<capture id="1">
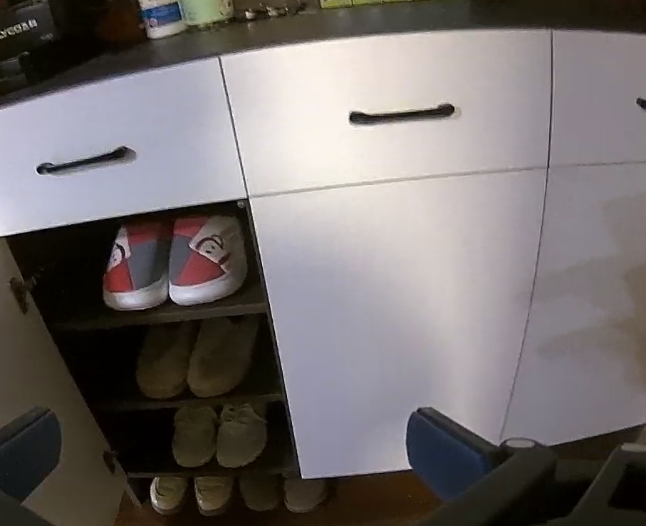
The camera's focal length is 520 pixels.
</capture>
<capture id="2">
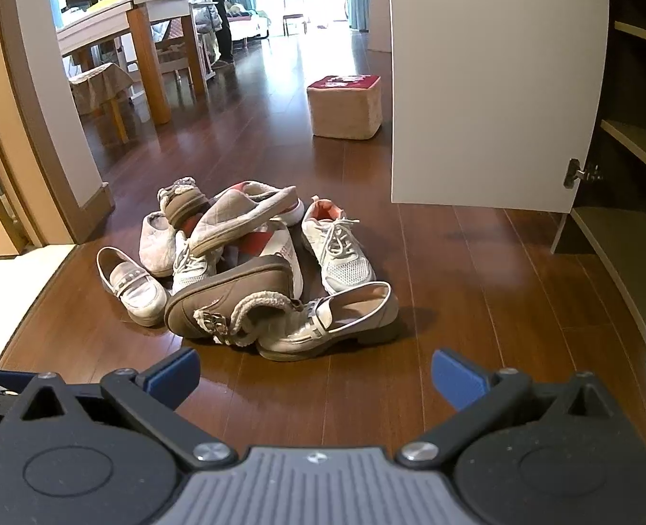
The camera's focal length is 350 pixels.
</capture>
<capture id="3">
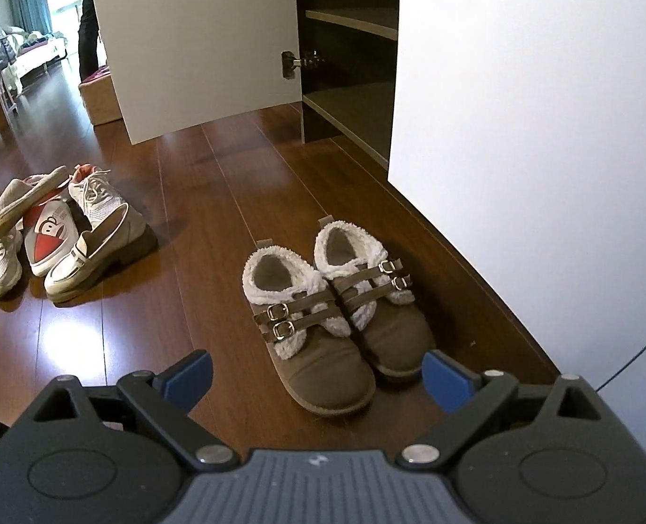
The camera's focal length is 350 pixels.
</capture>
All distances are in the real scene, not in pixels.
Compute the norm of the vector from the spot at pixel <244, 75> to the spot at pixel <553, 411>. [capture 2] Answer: Straight line: 107.4 inches.
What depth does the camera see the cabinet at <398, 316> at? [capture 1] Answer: It's roughly 31.7 inches from the lens.
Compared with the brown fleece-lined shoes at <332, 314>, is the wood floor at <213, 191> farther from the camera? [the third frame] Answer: Yes.
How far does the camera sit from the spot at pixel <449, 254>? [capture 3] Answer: Around 22.2 inches.
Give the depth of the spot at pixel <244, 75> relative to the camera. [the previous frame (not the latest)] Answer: It's roughly 90.9 inches from the lens.
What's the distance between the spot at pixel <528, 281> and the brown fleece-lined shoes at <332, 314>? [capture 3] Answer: ~8.5 inches
